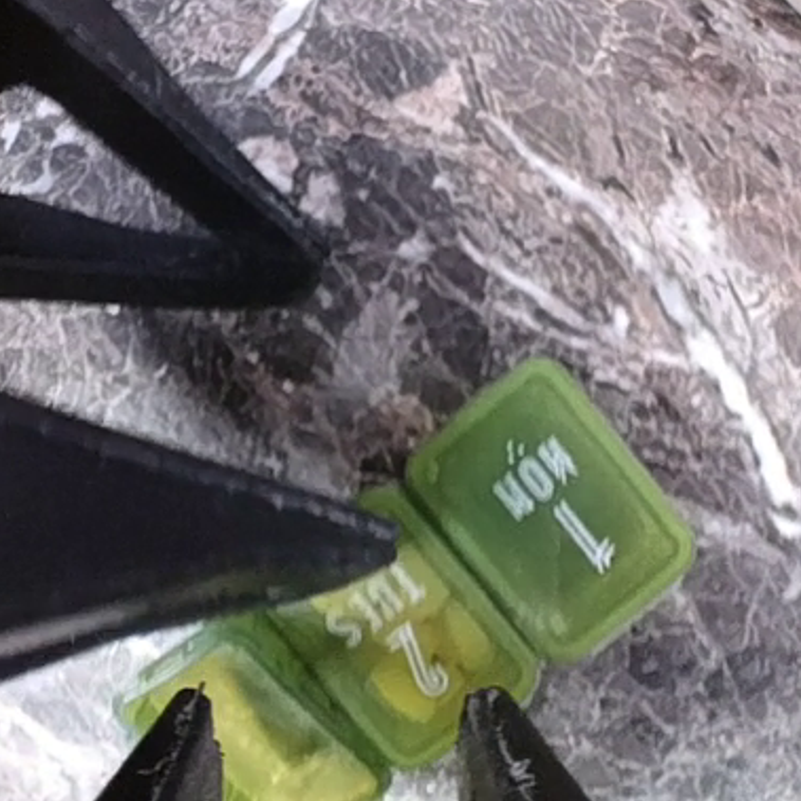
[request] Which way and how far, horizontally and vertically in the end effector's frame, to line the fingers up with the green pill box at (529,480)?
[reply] To line the gripper up with the green pill box at (529,480) in its own frame, it should move 3 centimetres right and 3 centimetres up.
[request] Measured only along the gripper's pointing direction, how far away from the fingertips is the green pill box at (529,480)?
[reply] That'd be 2 centimetres.
